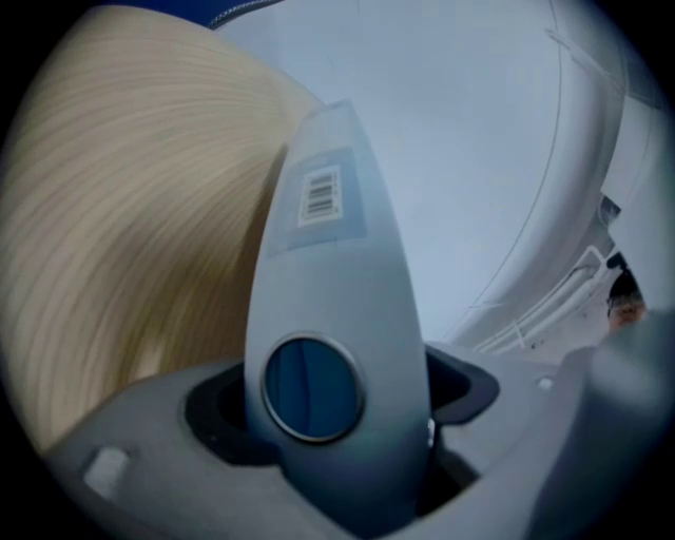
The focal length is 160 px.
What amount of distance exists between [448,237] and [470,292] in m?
1.016

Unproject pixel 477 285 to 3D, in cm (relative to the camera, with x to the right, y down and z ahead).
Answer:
(145.5, 17.0, 140.6)

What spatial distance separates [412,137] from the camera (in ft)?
1.861

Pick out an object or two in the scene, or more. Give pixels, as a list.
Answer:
- barcode label (319, 196)

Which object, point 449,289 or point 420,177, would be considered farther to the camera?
point 449,289

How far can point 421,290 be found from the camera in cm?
145.3

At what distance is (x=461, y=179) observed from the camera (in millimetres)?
682

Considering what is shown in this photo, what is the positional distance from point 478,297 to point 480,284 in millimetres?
351

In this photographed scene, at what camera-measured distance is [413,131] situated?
545 millimetres

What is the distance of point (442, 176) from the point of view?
2.253 feet

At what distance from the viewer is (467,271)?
1.244 meters

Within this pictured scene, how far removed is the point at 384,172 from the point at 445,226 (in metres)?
0.551

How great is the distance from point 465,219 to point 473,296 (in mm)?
1224

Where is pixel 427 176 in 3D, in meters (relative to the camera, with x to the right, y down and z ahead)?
(0.443, -0.481, 0.696)

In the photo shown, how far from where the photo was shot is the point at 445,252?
42.79 inches

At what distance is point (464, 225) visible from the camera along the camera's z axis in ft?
2.938

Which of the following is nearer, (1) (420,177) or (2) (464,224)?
(1) (420,177)
